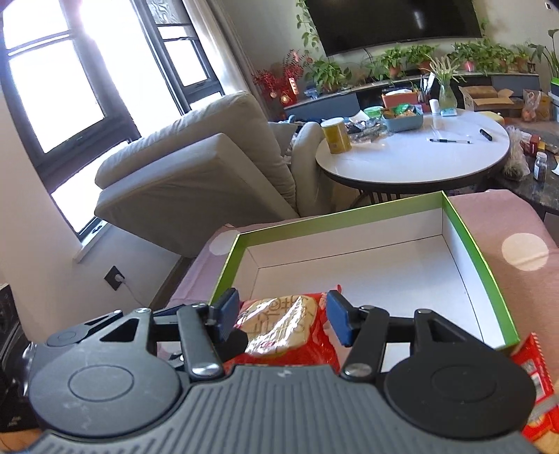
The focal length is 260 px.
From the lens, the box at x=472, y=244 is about 7.8 inches away.
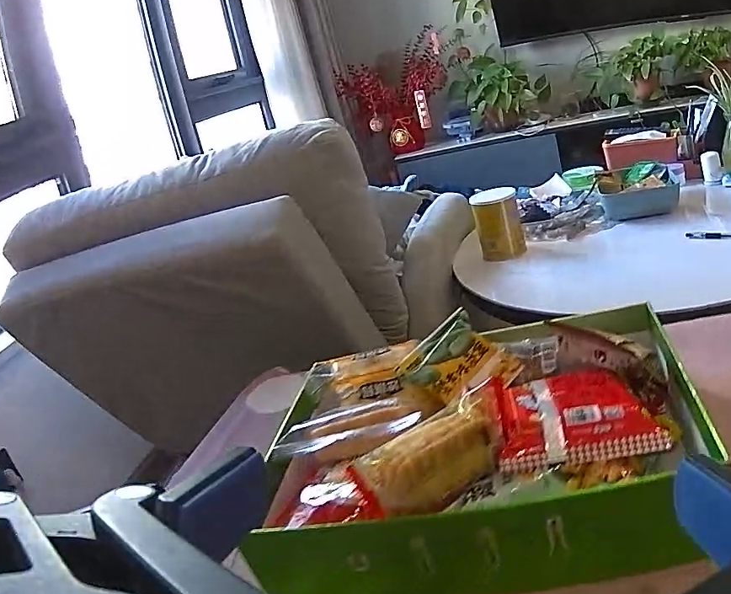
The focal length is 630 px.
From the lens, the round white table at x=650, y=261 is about 35.9 inches away.
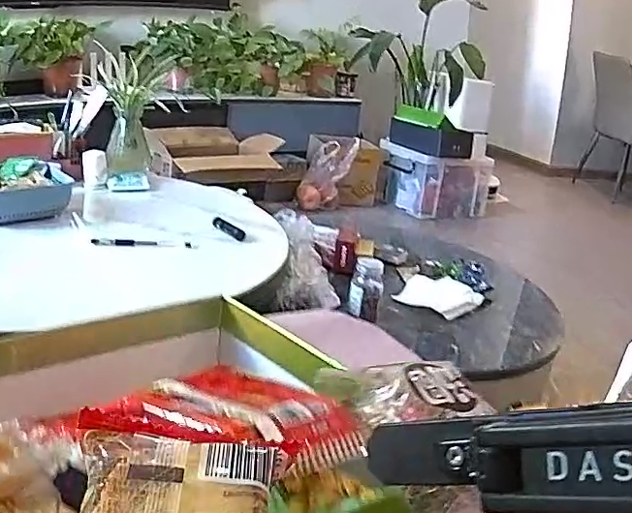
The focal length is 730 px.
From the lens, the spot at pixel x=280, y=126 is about 114.2 inches away.
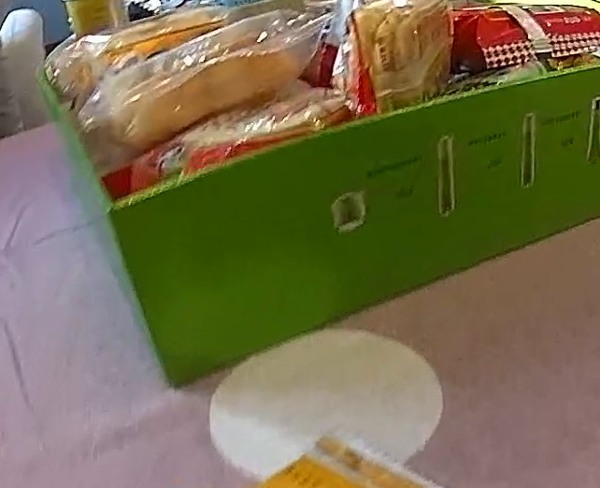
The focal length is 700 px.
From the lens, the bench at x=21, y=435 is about 8.6 inches away.
